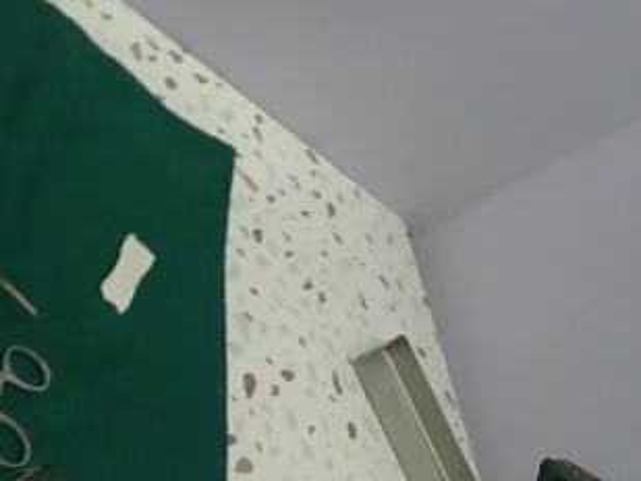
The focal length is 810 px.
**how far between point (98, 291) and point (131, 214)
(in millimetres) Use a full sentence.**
Measured point to point, point (98, 291) and point (131, 214) are 81 mm apart.

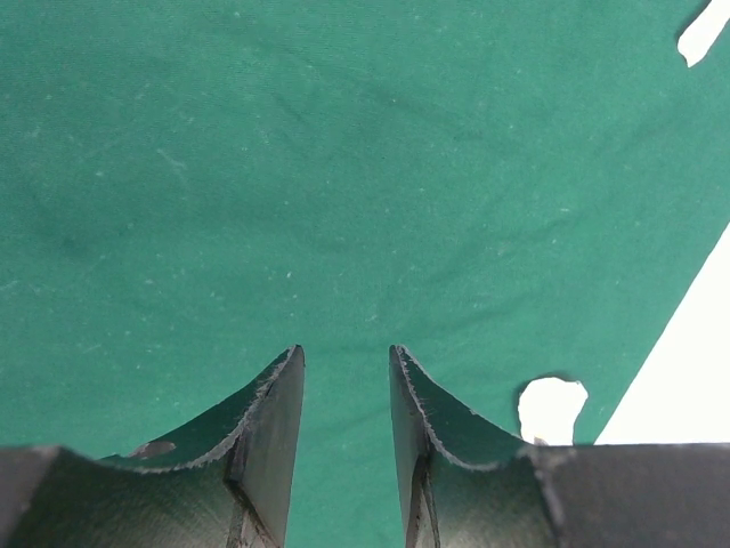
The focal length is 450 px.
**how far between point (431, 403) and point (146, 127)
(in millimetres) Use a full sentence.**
Measured point to point, point (431, 403) and point (146, 127) are 161 mm apart.

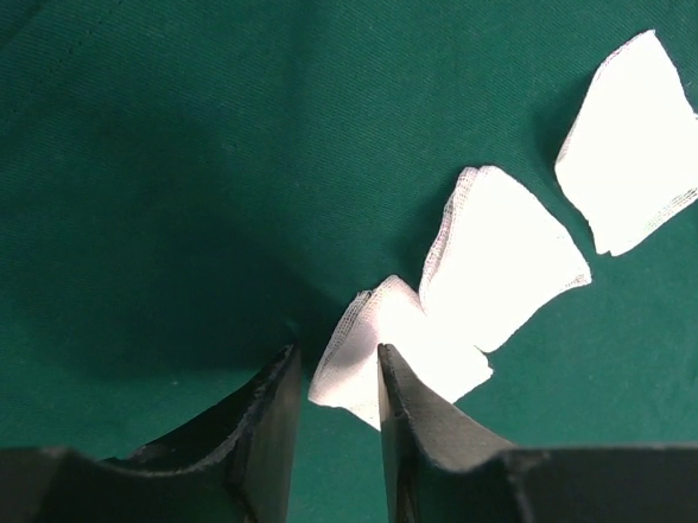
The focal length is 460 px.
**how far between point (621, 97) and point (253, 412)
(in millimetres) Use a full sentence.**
Measured point to point, point (621, 97) and point (253, 412) are 134 mm apart.

